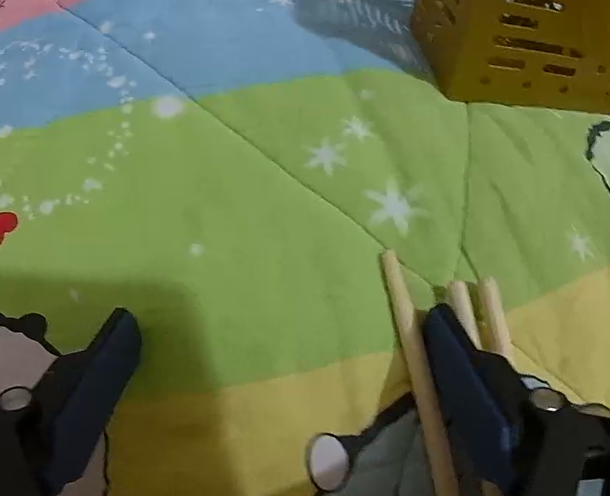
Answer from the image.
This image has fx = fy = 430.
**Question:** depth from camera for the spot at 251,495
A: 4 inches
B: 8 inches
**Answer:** A

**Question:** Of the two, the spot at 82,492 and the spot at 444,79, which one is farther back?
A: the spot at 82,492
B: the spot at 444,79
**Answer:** B

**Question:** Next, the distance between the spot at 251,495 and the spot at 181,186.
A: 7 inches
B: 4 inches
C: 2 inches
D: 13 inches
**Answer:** B

